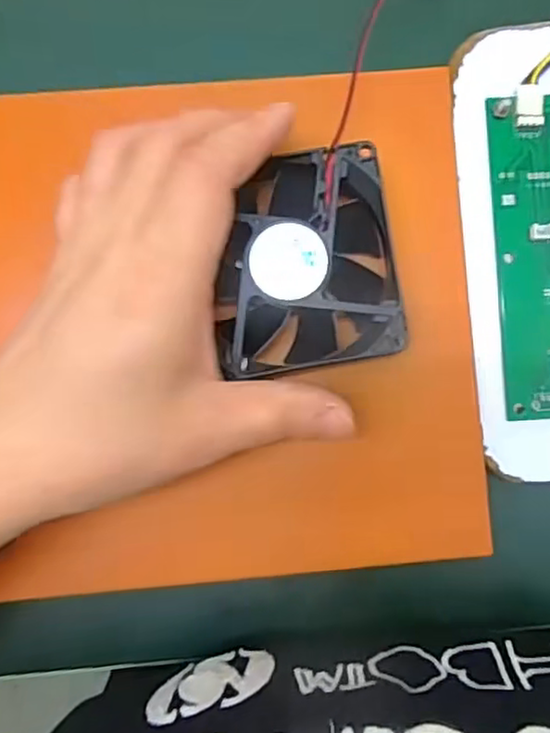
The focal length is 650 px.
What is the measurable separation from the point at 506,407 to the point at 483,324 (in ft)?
0.118

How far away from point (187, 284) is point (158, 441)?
0.050m

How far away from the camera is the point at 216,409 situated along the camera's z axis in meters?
0.217

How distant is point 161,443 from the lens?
0.695 ft

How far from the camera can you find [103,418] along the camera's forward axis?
7.98 inches

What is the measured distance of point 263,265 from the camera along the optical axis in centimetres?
24.0

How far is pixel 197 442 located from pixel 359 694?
0.328ft

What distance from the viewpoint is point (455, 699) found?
214mm

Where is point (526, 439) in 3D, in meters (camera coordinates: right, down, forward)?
(0.106, 0.030, 0.263)

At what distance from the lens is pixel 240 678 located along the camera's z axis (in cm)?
23.4

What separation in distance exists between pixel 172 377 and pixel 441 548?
0.439 feet

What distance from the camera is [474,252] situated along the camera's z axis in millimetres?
262

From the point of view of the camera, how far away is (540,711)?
0.206 m

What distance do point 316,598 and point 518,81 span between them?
230 mm

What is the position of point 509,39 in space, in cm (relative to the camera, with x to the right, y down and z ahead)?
(10.0, -13.9, 26.1)

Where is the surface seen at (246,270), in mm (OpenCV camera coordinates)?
(-9, -36, 241)

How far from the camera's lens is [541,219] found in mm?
259

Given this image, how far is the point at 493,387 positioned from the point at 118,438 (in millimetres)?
150
